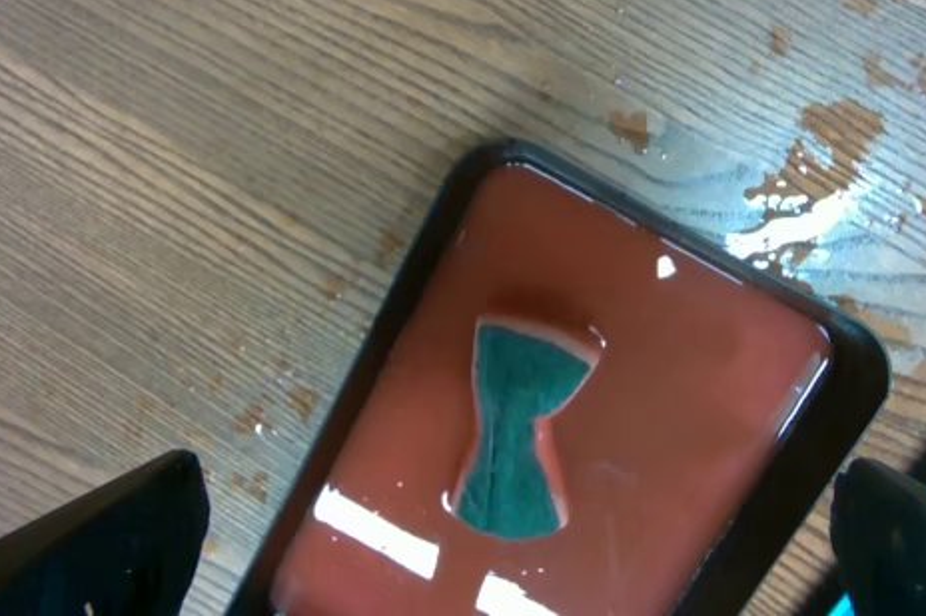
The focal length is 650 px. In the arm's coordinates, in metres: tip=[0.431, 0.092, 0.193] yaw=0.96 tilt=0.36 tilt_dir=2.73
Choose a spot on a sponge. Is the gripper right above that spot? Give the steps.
Sponge: at (533, 357)
Spot straight below the gripper: (553, 291)
Error right in the picture ≈ -0.007 m
Error up in the picture ≈ -0.023 m
Picture right, in the arm's axes = (cos(yaw), sin(yaw)) = (cos(0.96), sin(0.96)) = (0.574, 0.819)
Picture up, in the arm's axes = (-sin(yaw), cos(yaw)) = (-0.819, 0.574)
Move = error right × picture right + error up × picture up = -0.007 × (0.574, 0.819) + (-0.023) × (-0.819, 0.574) = (0.015, -0.019) m
Goal = tip + move = (0.431, 0.092) + (0.015, -0.019) = (0.446, 0.073) m
Length of the move = √(0.015² + (-0.019)²) = 0.024 m
Lined up (within 0.02 m)? 0.024 ≥ 0.02, so no
